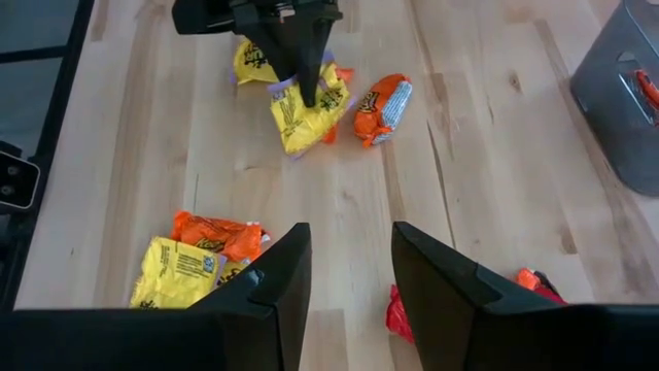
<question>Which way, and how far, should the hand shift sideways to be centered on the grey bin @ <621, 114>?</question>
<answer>right: 7.9 in</answer>
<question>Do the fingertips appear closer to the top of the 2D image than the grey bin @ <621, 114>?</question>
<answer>no</answer>
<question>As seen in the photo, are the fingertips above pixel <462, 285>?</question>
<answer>yes</answer>
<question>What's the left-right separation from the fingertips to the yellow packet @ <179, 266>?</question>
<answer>left: 5.0 in</answer>
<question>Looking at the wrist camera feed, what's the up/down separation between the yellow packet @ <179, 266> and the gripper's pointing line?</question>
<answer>down: 3.8 in</answer>
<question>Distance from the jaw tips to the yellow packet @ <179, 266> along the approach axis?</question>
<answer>4.9 in</answer>
